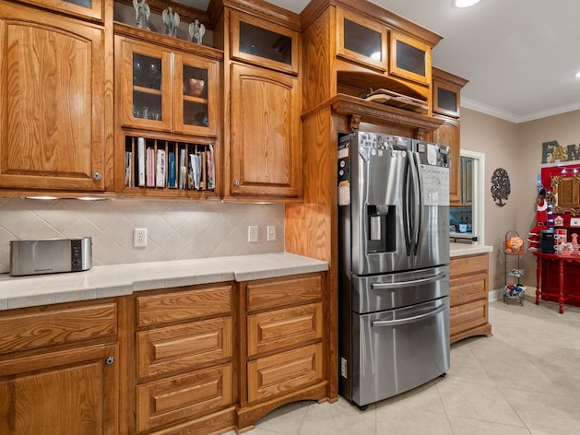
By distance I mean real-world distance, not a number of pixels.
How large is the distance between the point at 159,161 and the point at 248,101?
709 mm

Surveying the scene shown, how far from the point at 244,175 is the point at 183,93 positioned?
2.09 ft

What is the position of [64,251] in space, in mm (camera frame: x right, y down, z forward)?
(-1261, 188, 1686)

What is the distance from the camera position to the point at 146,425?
157 centimetres

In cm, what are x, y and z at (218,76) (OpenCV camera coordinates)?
(-47, -94, 200)

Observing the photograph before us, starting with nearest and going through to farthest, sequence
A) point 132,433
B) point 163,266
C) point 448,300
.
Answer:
point 132,433
point 163,266
point 448,300

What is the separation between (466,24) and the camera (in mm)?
2328

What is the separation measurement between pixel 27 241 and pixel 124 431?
1.11 m

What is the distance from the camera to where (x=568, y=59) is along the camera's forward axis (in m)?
2.89

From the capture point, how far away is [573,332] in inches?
126

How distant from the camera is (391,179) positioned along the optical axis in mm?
2008

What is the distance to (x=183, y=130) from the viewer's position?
190 centimetres

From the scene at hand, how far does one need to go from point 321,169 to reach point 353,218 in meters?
0.42

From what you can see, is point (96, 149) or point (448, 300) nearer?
point (96, 149)

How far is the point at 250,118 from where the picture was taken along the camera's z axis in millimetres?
2049

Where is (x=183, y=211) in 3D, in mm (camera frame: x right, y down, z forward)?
(-772, -43, 2192)

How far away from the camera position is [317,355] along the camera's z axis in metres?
2.01

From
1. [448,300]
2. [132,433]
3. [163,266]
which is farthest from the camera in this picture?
[448,300]

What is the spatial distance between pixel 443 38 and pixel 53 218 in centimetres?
322

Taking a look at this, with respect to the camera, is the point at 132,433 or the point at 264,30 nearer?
the point at 132,433

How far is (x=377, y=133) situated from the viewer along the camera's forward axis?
7.15ft

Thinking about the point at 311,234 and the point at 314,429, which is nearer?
the point at 314,429

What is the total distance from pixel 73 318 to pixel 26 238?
764mm
